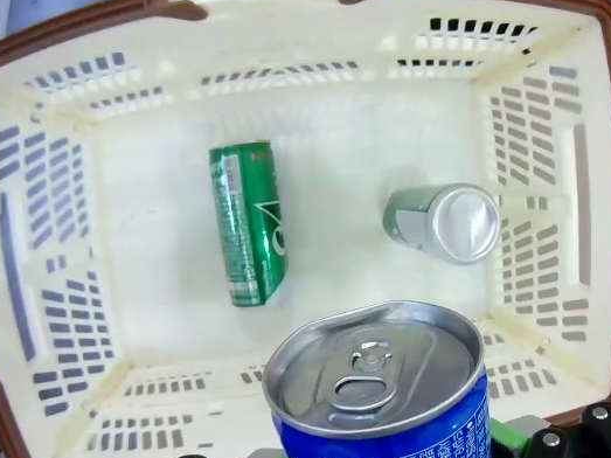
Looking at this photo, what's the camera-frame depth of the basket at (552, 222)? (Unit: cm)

28.8

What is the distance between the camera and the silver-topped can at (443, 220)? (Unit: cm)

25.4

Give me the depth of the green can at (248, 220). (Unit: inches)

12.4

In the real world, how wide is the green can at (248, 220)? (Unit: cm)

4.8

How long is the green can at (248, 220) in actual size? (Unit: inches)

5.0

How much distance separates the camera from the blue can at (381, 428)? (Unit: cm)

8.2

